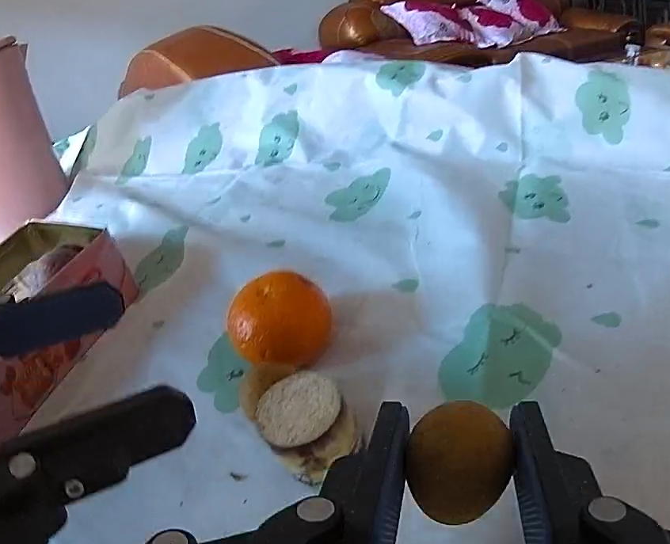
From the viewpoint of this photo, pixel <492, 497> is 4 inches away.
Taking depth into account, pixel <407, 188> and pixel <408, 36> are 92 inches apart.
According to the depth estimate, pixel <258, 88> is 18 inches from the camera.
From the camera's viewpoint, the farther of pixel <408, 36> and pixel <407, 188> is pixel <408, 36>.
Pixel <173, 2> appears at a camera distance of 85 inches.
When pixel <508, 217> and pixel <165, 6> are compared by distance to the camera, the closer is pixel <508, 217>.
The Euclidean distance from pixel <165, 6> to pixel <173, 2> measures 2 inches.
